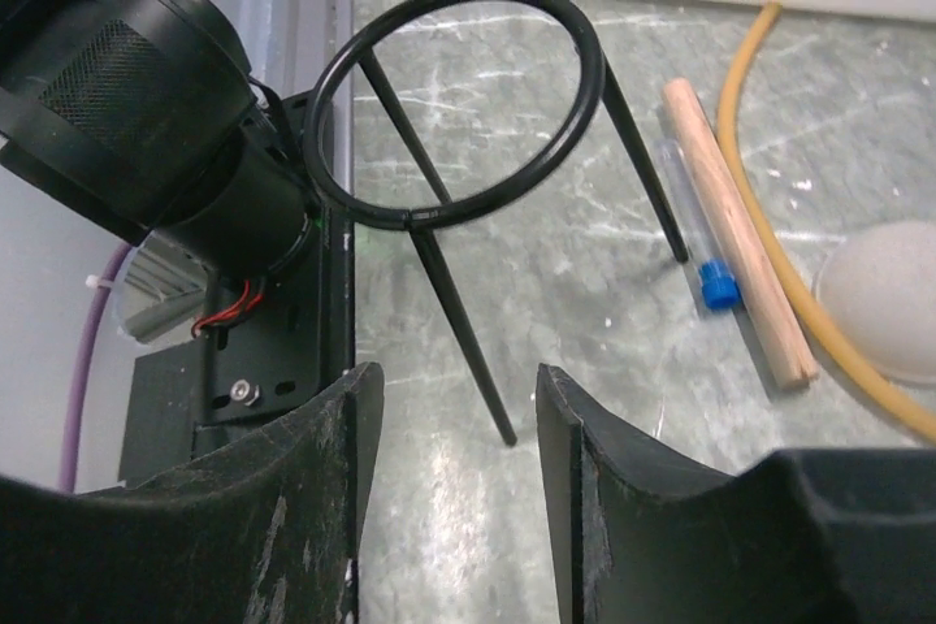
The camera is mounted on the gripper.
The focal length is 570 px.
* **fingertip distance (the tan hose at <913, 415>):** 0.157 meters
